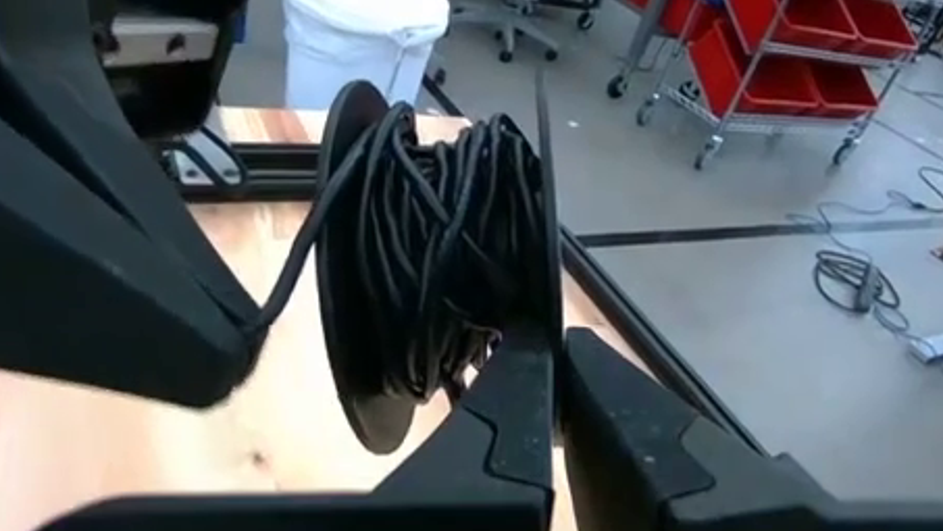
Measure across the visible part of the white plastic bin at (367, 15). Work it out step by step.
Physical span: about 38.7 cm
Opposite edges: (286, 39), (438, 39)
Span in pixels = 438 - 286 = 152 px
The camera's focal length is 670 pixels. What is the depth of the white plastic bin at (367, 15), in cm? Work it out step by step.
Distance = focal length * physical span / span in pixels = 670 * 38.7 / 152 = 170.6 cm
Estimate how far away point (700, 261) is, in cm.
238.5
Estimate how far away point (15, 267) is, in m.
0.071
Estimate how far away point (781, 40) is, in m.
2.881
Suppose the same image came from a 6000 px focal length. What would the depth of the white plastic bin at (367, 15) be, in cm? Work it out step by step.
Distance = focal length * physical span / span in pixels = 6000 * 38.7 / 152 = 1527.6 cm
